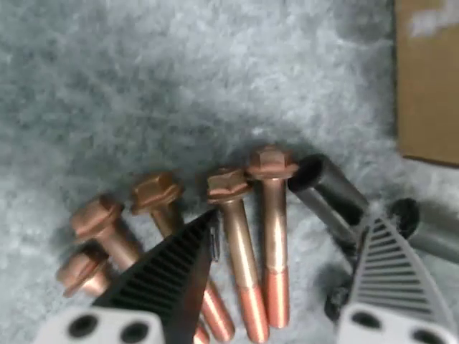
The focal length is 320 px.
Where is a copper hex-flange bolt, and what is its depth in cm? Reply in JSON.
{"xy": [96, 220], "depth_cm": 10.9}
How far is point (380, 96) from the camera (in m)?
0.116
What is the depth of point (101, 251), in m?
0.120
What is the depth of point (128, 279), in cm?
9.3
